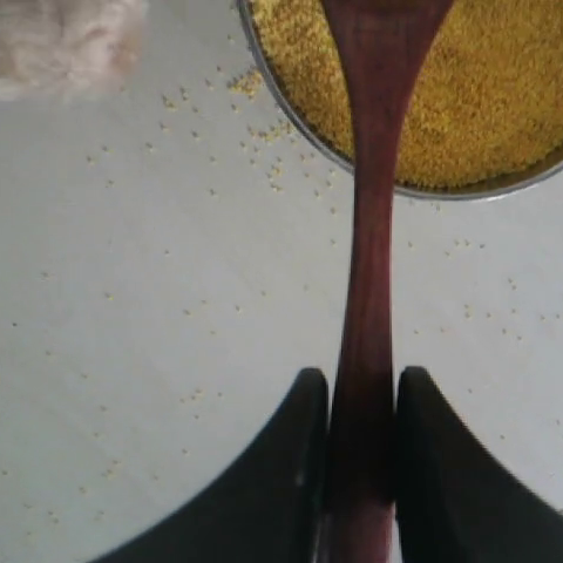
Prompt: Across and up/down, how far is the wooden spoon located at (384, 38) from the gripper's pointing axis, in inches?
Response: Shift 0.2 in right and 2.8 in up.

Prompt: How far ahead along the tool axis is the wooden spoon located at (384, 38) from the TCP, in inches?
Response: About 0.4 in along the axis.

